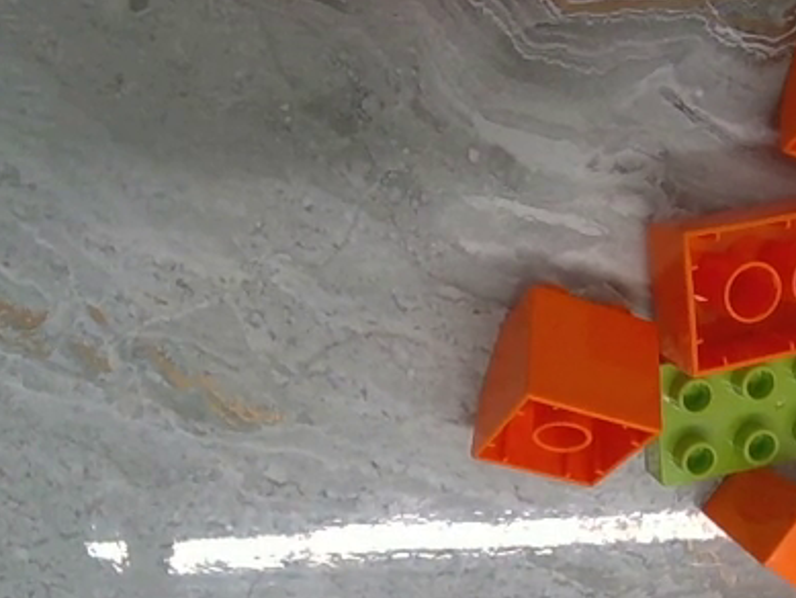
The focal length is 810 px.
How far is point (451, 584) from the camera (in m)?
0.206
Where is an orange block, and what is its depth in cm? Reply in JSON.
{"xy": [571, 388], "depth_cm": 16.5}
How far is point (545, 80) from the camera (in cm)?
17.3
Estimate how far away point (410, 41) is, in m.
0.166
